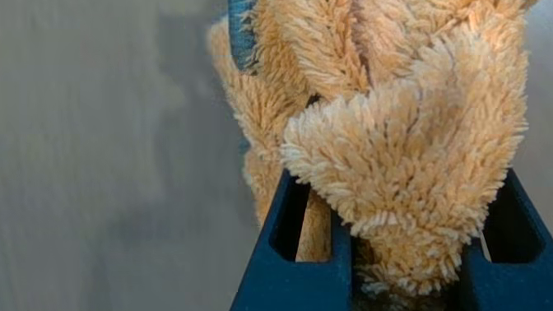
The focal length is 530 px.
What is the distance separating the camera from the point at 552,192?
0.193 meters

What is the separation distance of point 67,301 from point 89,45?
11.3 centimetres

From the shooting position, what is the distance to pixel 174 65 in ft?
0.639

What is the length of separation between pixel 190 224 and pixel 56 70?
7.6cm

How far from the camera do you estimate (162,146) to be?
0.682 feet

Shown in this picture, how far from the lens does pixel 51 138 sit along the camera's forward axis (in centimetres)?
21.3

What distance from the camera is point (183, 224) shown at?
0.220m

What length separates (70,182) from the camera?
0.720ft

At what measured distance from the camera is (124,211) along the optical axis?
0.221 m

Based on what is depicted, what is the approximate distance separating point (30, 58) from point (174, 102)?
0.054 metres

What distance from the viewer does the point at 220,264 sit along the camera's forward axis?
8.86 inches

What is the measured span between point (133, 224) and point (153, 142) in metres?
0.037

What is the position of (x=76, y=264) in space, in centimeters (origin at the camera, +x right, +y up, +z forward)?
(-8.1, -4.4, 23.4)

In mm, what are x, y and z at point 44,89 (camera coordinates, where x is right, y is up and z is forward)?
(-84, 25, 206)

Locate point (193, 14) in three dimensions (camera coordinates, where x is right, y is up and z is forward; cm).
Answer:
(-2.8, 4.9, 18.6)

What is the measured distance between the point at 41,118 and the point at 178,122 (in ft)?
0.170

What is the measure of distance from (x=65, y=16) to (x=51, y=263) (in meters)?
0.104

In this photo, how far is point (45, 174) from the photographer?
0.720ft
